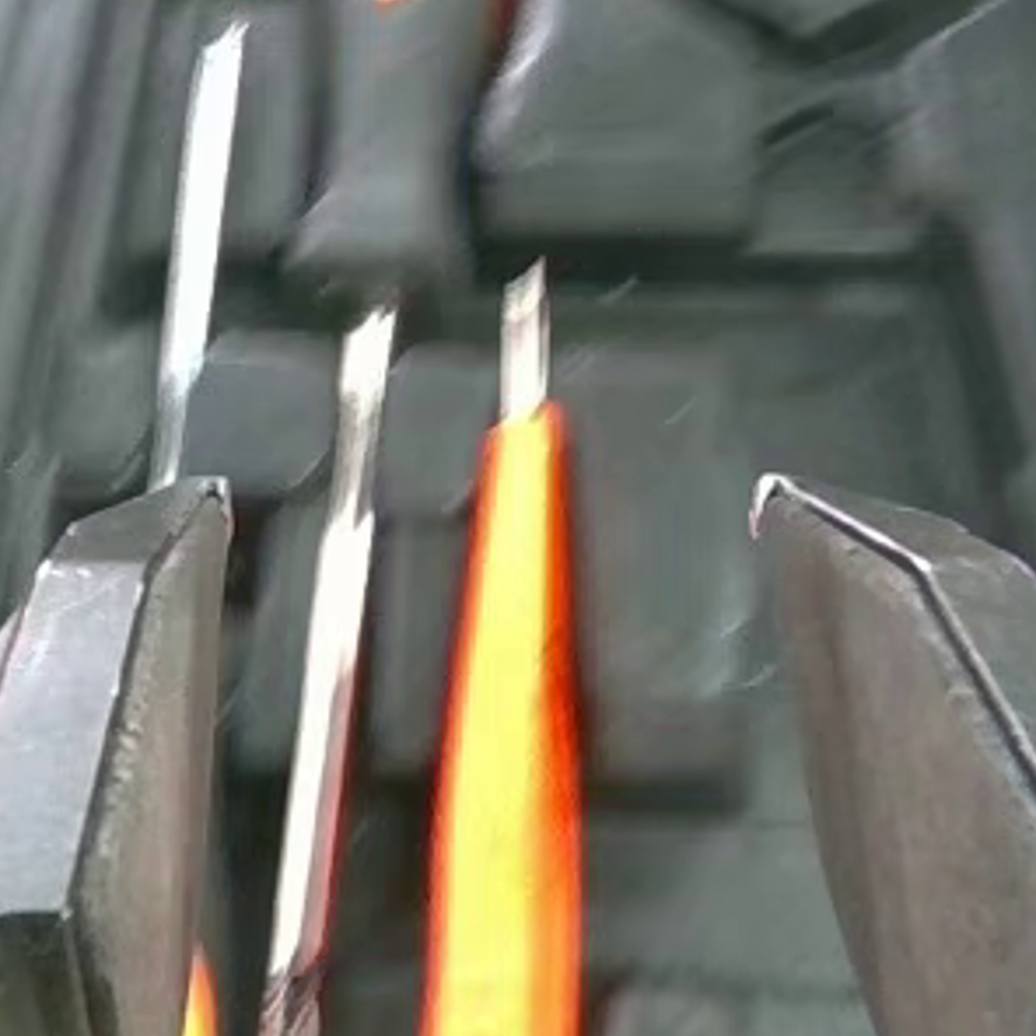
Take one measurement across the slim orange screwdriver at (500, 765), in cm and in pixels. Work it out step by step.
True size ≈ 1.4 cm
Opposite edges: (441, 763), (574, 768)
Size in pixels = √((574 - 441)² + (768 - 763)²) = 133 px
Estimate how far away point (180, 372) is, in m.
0.173
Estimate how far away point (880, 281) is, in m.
0.183
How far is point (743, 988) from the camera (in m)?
0.138
